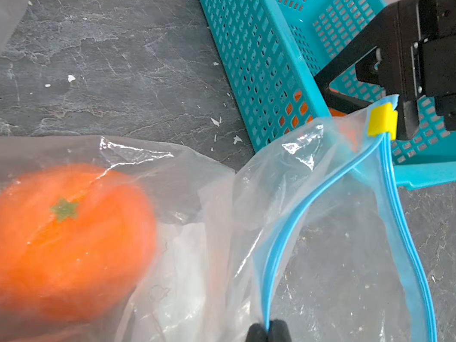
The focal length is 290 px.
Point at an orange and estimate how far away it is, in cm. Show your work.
Location: (66, 230)
Opposite edges: (59, 166), (72, 320)
Apparent size = √((72 - 59)² + (320 - 166)²) = 155 px
Physical size ≈ 7.4 cm
Distance from the camera = focal length · physical size / apparent size = 290 · 7.4 / 155 = 13.8 cm
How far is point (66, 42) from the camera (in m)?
0.218
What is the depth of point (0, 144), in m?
0.162
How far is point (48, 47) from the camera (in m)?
0.209
